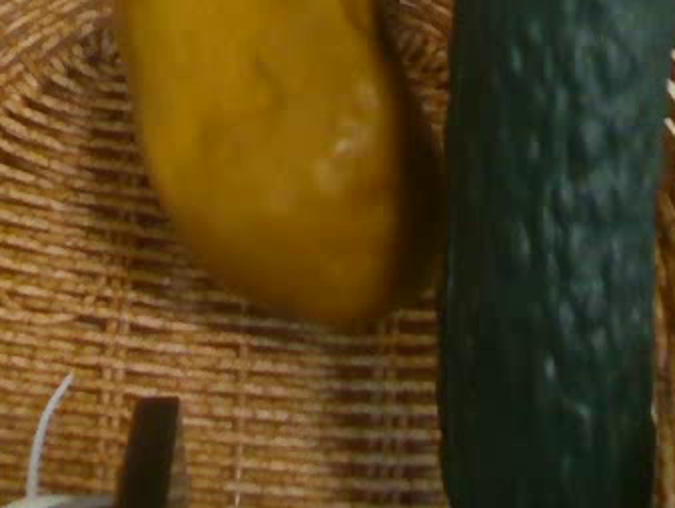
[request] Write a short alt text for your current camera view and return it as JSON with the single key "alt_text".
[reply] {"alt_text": "Close-up of a yellow-orange fruit or vegetable beside a dark green cucumber on a woven wicker surface"}
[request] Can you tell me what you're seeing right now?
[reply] I see a smooth yellow-orange fruit or vegetable and a bumpy dark green cucumber lying on a brown woven wicker surface, with a dark finger-like part at the lower left.
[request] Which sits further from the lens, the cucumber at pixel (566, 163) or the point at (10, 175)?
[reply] The point at (10, 175) is the farther one.
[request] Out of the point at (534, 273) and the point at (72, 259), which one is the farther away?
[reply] That's the point at (72, 259).
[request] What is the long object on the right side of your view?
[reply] It is a dark green cucumber.
